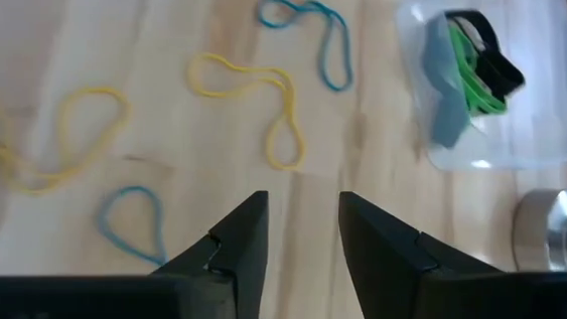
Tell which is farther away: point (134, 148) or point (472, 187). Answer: Probably point (472, 187).
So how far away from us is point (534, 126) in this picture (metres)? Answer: Roughly 0.394 m.
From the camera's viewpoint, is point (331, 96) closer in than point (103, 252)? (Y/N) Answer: N
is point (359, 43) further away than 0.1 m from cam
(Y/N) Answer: Y
